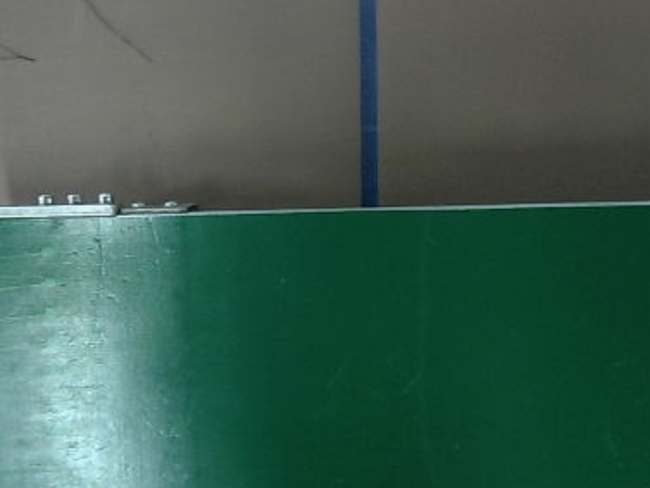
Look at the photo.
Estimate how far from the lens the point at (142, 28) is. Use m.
0.446 m

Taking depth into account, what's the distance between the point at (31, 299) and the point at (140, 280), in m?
0.054 m

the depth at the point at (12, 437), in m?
0.385 m

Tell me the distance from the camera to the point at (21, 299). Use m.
0.382 m

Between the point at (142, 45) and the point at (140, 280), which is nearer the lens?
The point at (140, 280)

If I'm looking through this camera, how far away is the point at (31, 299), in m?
0.382 m

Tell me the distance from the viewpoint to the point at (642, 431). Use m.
0.410 m

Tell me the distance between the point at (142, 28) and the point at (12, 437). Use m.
0.230 m

